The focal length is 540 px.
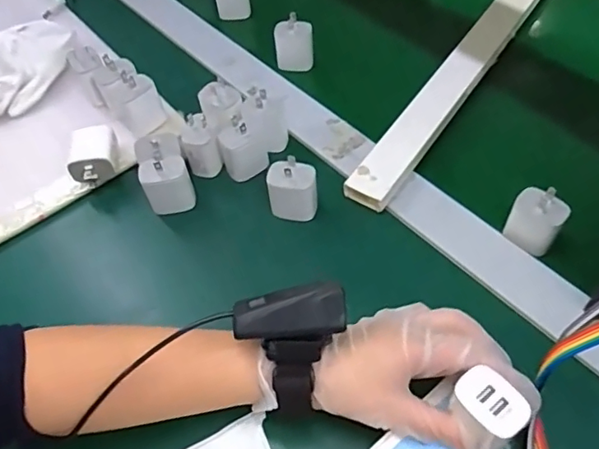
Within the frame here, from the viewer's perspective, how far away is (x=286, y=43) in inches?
23.98

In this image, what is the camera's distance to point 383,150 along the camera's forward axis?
20.30 inches

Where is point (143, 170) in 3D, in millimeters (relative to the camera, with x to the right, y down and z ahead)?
(-136, -47, 475)

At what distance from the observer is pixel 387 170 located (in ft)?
1.65

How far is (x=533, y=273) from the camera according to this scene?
0.45 metres

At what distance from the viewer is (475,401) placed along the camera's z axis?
0.32 m

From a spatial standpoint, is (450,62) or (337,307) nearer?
(337,307)

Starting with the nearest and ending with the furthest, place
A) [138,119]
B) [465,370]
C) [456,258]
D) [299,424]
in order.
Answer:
[465,370], [299,424], [456,258], [138,119]

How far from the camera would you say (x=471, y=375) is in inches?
12.87

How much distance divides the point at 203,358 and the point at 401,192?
0.26 metres

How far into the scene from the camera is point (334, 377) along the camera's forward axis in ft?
1.12

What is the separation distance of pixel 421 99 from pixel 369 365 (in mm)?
314

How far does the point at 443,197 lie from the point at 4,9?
1.995ft

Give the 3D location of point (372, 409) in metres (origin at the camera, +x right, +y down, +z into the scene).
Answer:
(0.046, 0.116, 0.341)

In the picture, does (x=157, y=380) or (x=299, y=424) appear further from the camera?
(x=299, y=424)

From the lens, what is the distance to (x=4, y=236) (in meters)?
0.50

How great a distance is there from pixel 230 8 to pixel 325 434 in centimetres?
54.3

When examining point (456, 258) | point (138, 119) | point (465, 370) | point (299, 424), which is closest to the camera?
point (465, 370)

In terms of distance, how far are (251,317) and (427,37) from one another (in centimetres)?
57.7

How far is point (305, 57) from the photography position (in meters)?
0.62

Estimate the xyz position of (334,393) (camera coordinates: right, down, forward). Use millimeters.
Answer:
(22, 107, 343)

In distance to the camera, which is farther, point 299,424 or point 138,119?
point 138,119

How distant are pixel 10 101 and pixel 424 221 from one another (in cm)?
45.0
